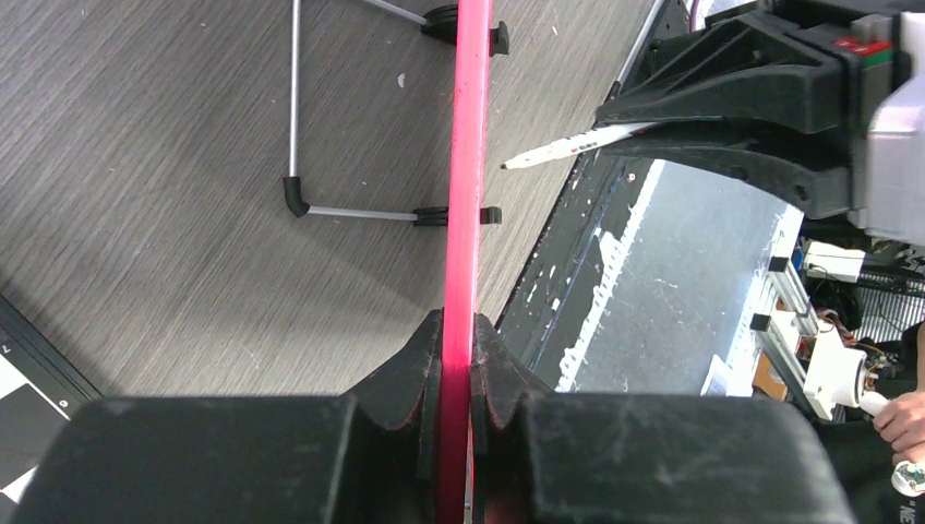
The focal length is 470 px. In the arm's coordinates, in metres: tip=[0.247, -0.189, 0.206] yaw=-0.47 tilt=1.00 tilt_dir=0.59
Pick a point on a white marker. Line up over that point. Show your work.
White marker: pixel (599, 137)
Spot straight below the gripper: (277, 281)
Error right in the image ≈ 0.126 m
Error up in the image ≈ 0.082 m
Image right, in the arm's axes = (cos(yaw), sin(yaw)) = (cos(-0.47), sin(-0.47)) = (0.892, -0.453)
Image up, in the arm's axes = (-sin(yaw), cos(yaw)) = (0.453, 0.892)
Move = error right × image right + error up × image up = 0.126 × (0.892, -0.453) + 0.082 × (0.453, 0.892) = (0.150, 0.016) m
Goal = tip + move = (0.247, -0.189) + (0.150, 0.016) = (0.397, -0.173) m
Length of the move = √(0.150² + 0.016²) = 0.151 m
Lined up already (within 0.02 m)? 0.151 ≥ 0.02, so no
